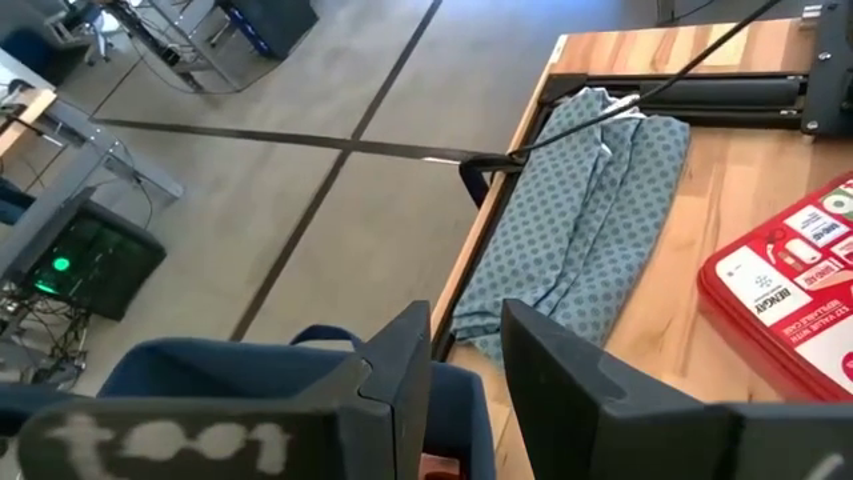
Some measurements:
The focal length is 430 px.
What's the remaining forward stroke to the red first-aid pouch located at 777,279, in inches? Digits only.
9
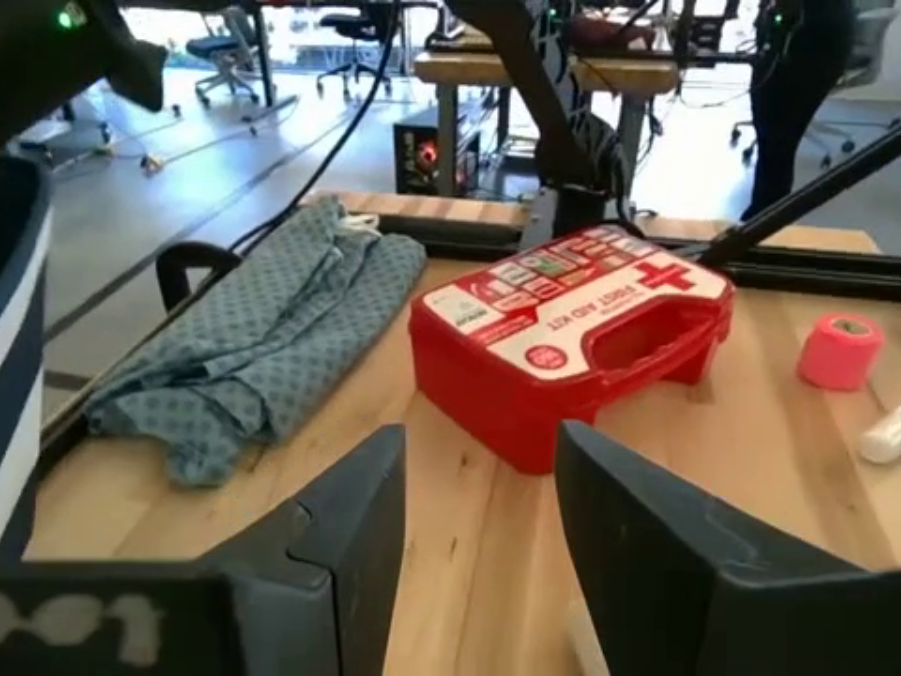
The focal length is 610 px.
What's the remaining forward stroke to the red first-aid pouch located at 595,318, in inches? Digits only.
14
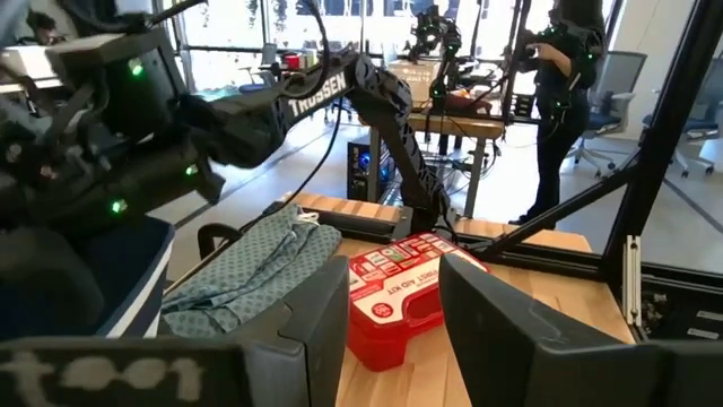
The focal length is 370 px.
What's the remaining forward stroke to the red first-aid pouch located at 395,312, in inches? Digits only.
12
